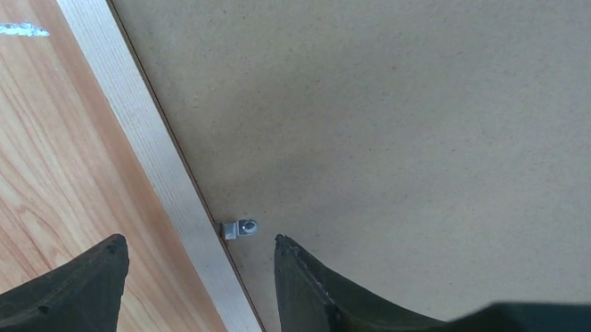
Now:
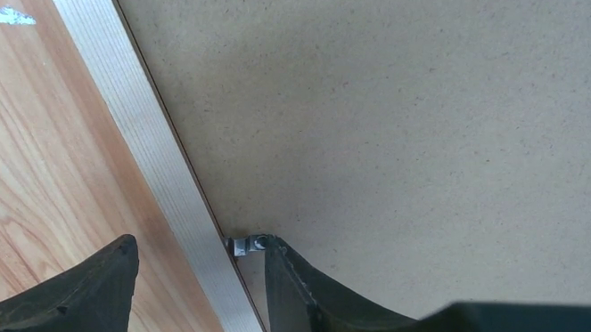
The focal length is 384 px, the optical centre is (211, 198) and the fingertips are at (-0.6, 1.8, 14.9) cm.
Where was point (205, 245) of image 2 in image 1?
[197, 228]
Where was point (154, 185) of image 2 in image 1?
[150, 173]
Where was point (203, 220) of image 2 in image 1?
[195, 206]
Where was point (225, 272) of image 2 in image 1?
[217, 255]
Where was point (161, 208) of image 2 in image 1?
[157, 195]
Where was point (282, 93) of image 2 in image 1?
[261, 91]
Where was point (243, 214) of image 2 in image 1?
[232, 201]
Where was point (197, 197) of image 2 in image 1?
[189, 184]
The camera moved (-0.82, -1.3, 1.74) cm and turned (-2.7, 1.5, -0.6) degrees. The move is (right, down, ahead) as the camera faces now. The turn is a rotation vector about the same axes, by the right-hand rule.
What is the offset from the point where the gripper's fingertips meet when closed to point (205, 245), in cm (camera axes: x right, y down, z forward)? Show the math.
In image 1: (197, 228)
Lens distortion: small
Corrected for the turn = (197, 228) rotated by (2.7, -1.5, 0.6) degrees = (187, 210)
Parallax in y = 210 - 245 = -35 px
Pixels from centre = 210 - 198 = 12 px
Depth = (focal length × move down - pixels from centre × move ahead) / parallax = (384 × (-1.3) - 12 × 1.74) / (-35) = (-499.2 - 20.88) / (-35) = -520.08 / (-35) = 14.9 cm
Right of the camera = (x - centre x) × depth / focal length = (205 - 211) × 14.9 / 384 = -0.2 cm
Down from the camera = (y - centre y) × depth / focal length = (245 - 198) × 14.9 / 384 = 1.8 cm
Offset = (right, down, depth) - fingertips = (-0.2, 1.8, 14.9) - (-0.6, 1.8, 14.9) = (0.4, 0.0, 0.0) cm
Is that point where the fingertips would close? yes
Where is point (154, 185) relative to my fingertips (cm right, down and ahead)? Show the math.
In image 1: (150, 173)
Lens distortion: small
Corrected for the turn = (150, 173) rotated by (2.7, -1.5, 0.6) degrees = (140, 154)
Parallax in y = 154 - 185 = -31 px
Pixels from centre = 154 - 198 = -44 px
Depth = (focal length × move down - pixels from centre × move ahead) / parallax = (384 × (-1.3) - (-44) × 1.74) / (-31) = (-499.2 - (-76.56)) / (-31) = -422.64 / (-31) = 13.6 cm
Right of the camera = (x - centre x) × depth / focal length = (154 - 211) × 13.6 / 384 = -2.0 cm
Down from the camera = (y - centre y) × depth / focal length = (185 - 198) × 13.6 / 384 = -0.5 cm
Offset = (right, down, depth) - fingertips = (-2.0, -0.5, 13.6) - (-0.6, 1.8, 14.9) = (-1.4, -2.3, -1.3) cm
Is that point where the fingertips would close? no
